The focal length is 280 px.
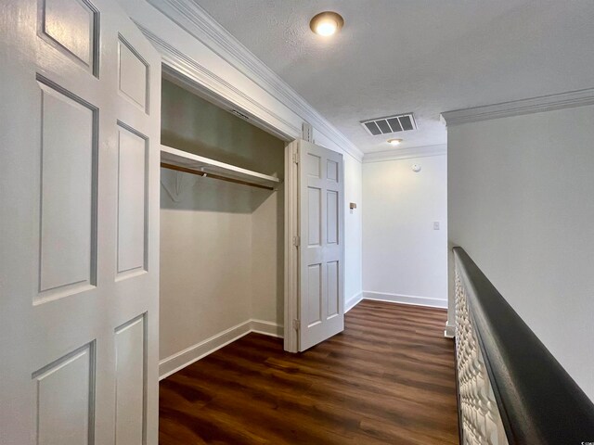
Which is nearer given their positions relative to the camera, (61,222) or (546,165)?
(61,222)

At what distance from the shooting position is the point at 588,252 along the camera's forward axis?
247cm

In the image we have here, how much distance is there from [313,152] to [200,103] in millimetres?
1165

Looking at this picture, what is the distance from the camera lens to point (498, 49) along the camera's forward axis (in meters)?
1.89

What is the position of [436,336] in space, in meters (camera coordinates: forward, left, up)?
(3.04, -1.54, -1.25)

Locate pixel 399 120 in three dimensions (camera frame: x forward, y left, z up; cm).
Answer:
(313, -116, 116)

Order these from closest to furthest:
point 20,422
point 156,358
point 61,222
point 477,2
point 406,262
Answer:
point 20,422
point 61,222
point 156,358
point 477,2
point 406,262

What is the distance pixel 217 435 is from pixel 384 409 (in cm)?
107

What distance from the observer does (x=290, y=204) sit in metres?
2.67

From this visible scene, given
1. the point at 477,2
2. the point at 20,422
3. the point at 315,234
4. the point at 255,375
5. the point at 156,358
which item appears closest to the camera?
the point at 20,422

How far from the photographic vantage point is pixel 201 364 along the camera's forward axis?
2.43 metres

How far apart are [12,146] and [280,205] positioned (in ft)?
8.33

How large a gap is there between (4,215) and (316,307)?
2.55 meters

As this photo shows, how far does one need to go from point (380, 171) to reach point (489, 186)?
183cm

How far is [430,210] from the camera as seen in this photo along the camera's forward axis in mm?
4105

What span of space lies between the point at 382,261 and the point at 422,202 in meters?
1.10

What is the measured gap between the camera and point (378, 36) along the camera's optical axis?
5.77 ft

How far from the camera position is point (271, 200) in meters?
3.16

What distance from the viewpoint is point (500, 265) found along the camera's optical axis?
276cm

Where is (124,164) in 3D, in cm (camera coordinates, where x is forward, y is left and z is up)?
(104, 65, 22)

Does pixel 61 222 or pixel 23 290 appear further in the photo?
pixel 61 222

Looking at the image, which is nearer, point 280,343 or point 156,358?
point 156,358

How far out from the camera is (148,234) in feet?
3.91
